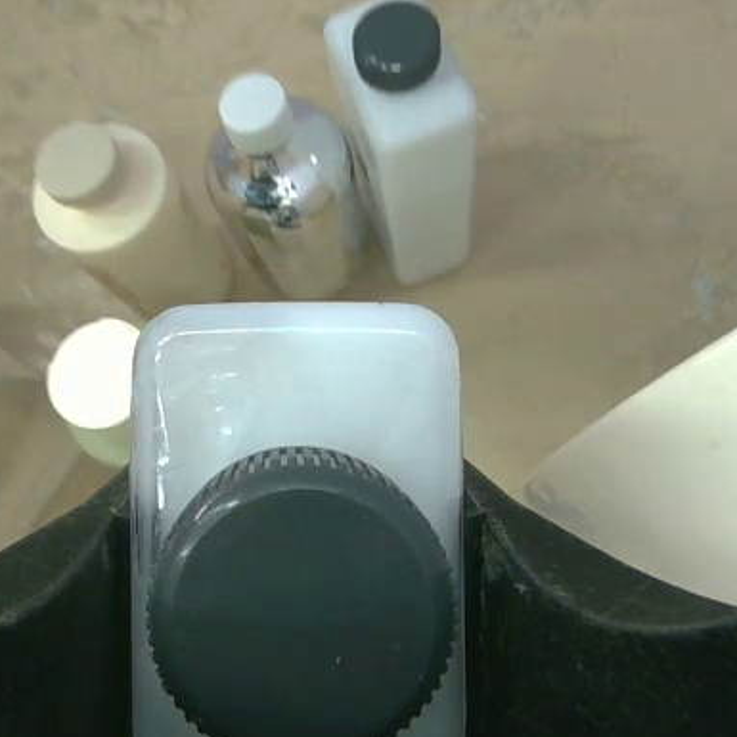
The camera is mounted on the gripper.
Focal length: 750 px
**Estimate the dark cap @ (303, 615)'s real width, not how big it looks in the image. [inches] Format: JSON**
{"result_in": 1.4}

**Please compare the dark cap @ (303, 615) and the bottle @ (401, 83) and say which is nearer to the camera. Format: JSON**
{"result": "dark cap"}

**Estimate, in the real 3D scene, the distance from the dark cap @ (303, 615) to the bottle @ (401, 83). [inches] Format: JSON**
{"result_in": 10.3}

